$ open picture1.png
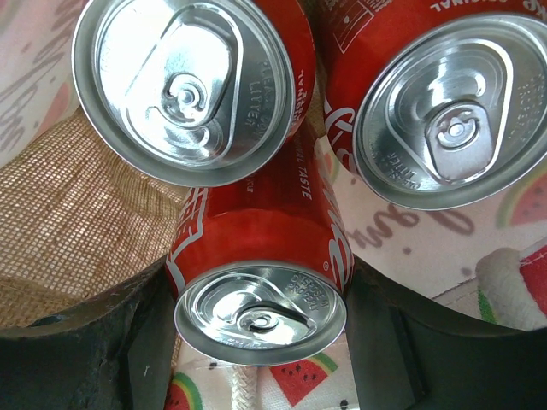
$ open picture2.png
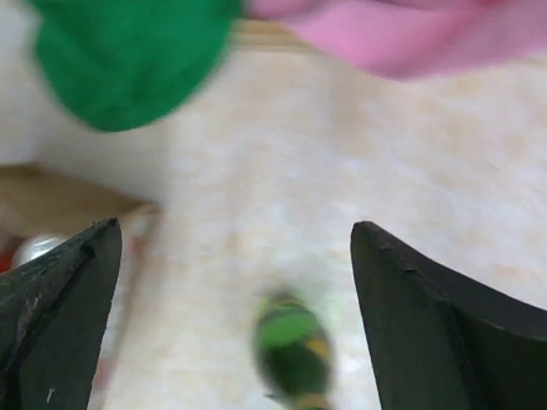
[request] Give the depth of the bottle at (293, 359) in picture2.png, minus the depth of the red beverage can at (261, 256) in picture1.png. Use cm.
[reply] 26.2 cm
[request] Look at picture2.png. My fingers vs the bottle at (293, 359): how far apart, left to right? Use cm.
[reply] 3.6 cm to the right
